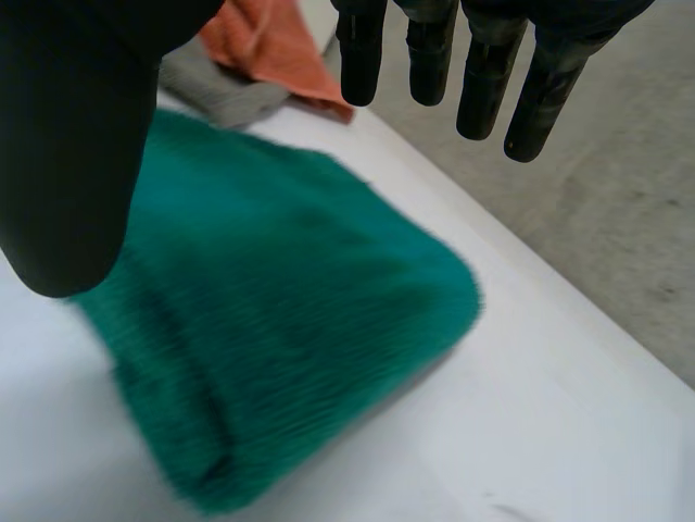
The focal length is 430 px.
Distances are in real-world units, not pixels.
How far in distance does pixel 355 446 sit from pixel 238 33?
427 mm

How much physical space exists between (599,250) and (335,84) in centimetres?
45.0

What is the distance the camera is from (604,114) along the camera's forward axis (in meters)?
0.612

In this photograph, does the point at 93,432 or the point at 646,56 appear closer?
the point at 93,432

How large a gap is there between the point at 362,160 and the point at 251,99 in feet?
0.535

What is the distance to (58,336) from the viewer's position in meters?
0.152

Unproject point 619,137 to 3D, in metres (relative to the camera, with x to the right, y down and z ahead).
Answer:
(0.391, -0.170, 0.601)

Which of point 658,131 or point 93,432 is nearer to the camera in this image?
point 93,432

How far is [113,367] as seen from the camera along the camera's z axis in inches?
5.97

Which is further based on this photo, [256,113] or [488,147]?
[488,147]

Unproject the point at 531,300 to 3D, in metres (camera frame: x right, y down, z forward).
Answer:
(0.201, 0.046, 0.457)

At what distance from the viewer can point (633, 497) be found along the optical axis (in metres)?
0.265

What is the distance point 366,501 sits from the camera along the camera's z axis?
0.165m

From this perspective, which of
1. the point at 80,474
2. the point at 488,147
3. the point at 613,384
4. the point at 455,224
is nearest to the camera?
the point at 80,474

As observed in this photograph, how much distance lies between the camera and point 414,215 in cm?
46.0

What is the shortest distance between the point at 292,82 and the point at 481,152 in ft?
1.205

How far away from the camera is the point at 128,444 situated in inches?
5.35

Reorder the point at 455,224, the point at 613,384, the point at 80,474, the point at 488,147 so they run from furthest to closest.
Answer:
1. the point at 488,147
2. the point at 455,224
3. the point at 613,384
4. the point at 80,474

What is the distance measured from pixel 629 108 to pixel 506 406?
1.747 ft

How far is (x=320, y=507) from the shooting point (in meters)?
0.153

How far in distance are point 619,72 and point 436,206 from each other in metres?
0.338

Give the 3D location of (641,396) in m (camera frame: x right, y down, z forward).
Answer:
(0.293, 0.137, 0.417)

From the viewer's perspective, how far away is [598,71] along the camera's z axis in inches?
24.18
